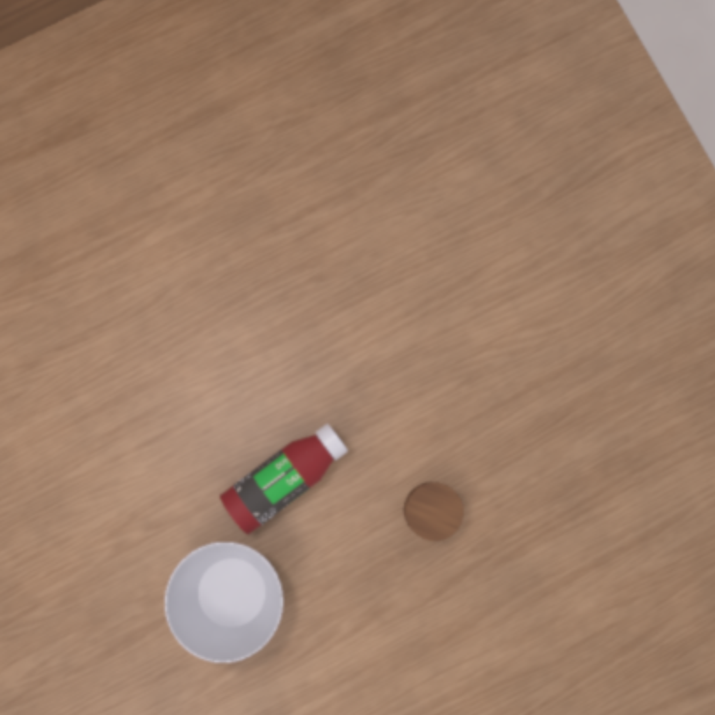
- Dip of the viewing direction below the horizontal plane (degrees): 82
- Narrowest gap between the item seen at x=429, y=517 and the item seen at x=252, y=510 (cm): 6.6
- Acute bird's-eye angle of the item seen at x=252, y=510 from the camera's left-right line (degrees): 37
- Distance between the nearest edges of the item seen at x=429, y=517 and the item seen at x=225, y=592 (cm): 11.9
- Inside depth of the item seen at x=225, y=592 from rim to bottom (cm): 4.5
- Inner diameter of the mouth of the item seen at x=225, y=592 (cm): 9.4
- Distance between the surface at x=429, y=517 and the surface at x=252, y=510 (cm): 15.1
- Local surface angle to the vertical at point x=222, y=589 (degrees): 90
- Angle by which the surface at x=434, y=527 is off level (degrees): 0
